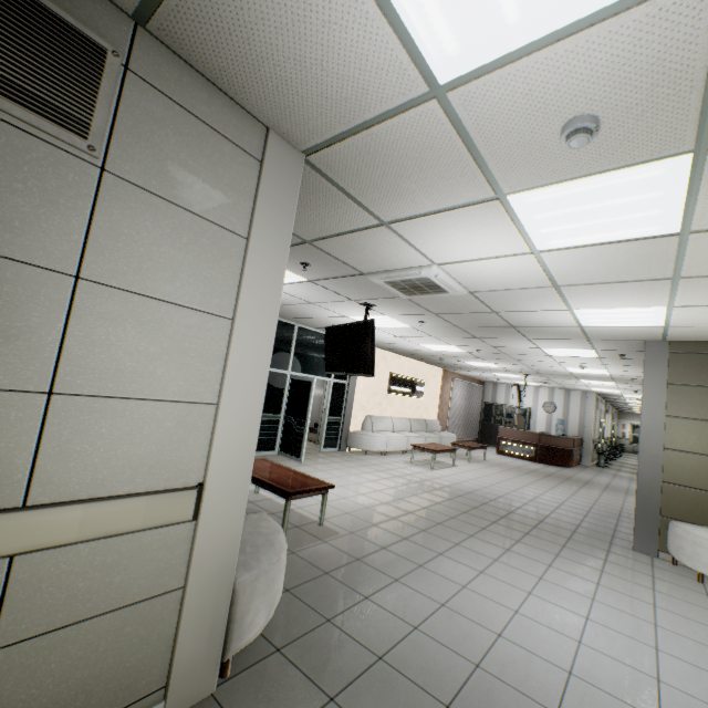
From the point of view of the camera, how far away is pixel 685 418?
210 inches

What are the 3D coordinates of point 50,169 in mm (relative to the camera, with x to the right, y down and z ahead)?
(-1202, -729, 1401)

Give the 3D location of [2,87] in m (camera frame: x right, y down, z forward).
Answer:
(-1.26, -0.96, 1.27)

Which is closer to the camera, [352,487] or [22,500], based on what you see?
[22,500]

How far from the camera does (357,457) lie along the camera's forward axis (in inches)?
387

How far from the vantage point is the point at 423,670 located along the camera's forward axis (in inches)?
94.6

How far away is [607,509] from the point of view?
26.0 ft

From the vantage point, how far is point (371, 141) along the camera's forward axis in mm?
2119

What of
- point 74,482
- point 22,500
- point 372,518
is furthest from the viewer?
point 372,518

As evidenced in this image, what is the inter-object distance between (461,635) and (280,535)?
1662 millimetres

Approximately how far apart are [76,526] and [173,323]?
37.6 inches

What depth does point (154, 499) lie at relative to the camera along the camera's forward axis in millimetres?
1704

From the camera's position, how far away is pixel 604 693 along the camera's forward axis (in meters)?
2.44

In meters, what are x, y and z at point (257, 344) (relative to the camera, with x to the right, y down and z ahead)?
(-0.58, -0.06, 2.14)

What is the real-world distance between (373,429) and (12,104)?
34.5 ft

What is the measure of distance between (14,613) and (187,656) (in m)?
0.90

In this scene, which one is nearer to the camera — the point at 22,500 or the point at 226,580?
the point at 22,500

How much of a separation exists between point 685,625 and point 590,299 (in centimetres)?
344

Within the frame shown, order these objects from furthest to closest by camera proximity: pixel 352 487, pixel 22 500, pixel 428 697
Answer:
pixel 352 487 → pixel 428 697 → pixel 22 500

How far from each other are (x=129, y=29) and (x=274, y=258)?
1.18 m

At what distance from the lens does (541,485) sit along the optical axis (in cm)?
965

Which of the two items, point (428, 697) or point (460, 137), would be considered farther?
point (428, 697)

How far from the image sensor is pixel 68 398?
148cm
